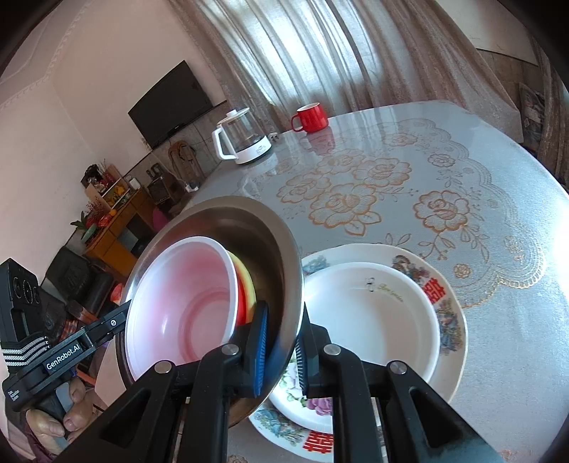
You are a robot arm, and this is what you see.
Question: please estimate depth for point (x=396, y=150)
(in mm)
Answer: 378

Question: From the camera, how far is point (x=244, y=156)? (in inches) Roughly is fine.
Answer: 25

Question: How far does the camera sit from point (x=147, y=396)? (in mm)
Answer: 51

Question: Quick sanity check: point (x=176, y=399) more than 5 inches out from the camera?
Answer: nope

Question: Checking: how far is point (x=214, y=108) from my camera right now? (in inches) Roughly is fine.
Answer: 67

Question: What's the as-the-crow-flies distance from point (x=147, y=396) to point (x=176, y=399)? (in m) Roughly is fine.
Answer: 0.01

